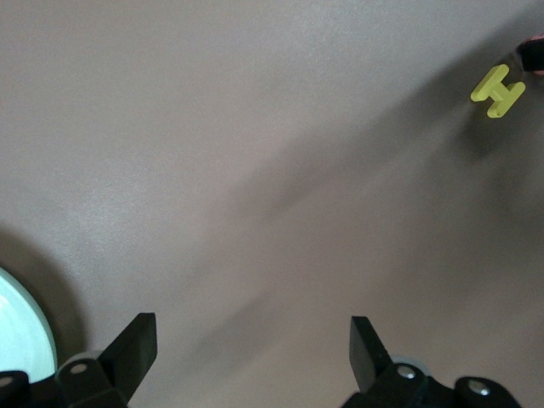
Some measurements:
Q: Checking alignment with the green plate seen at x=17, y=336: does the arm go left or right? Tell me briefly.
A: Left!
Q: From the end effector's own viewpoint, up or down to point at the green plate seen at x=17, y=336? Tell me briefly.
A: Down, in the camera frame.
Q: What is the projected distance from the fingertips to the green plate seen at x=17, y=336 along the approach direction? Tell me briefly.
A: About 8.2 cm, forward only.
